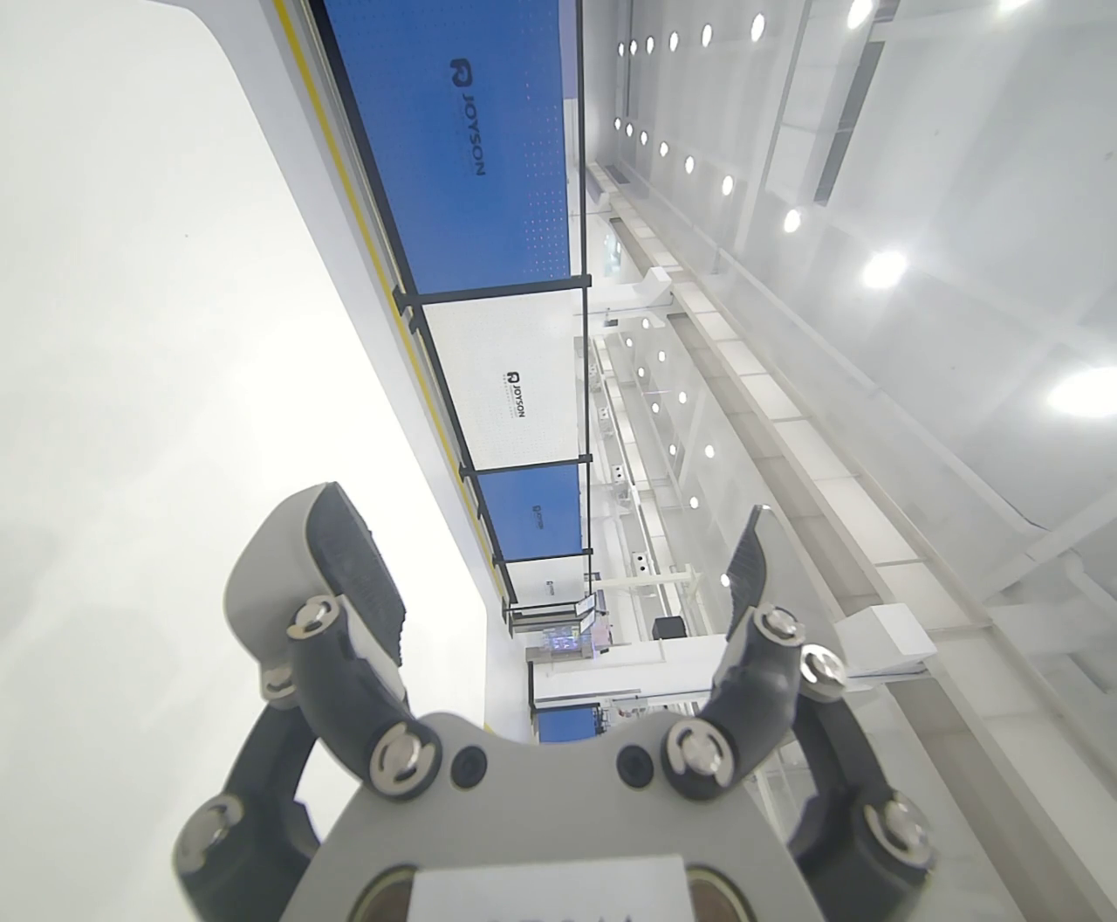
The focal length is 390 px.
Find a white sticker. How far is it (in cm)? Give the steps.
Position in the image: (618, 888)
Edges: (413, 888), (687, 888)
Size in the image = 687 - 413 = 274 px
Actual size ≈ 3.3 cm
Depth = focal length * actual size / size in the image = 390 * 3.3 / 274 = 4.7 cm
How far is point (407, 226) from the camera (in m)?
1.979
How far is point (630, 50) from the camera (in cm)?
489.4
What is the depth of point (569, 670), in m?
3.749
